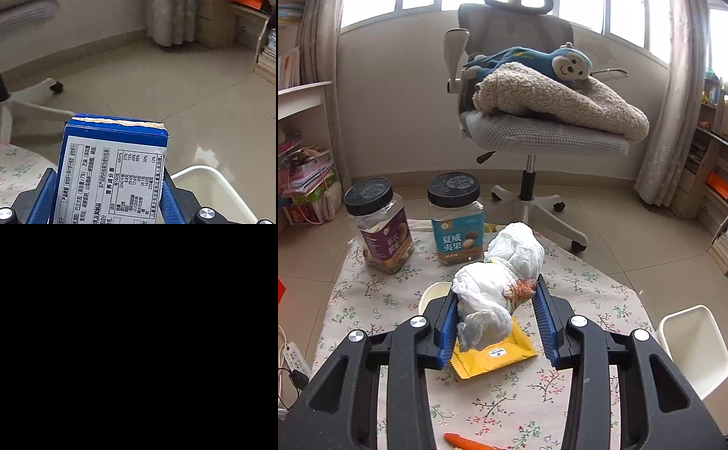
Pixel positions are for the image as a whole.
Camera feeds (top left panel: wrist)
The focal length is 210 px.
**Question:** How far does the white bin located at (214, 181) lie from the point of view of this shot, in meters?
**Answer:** Around 0.336 meters

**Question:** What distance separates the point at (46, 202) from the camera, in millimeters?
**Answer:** Around 87 millimeters

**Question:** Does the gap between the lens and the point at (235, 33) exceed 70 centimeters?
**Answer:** Yes

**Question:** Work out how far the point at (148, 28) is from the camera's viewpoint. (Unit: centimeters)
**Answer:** Around 134.6 centimeters

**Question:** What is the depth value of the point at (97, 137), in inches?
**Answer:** Around 4.3 inches

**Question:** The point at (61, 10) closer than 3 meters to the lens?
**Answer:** Yes

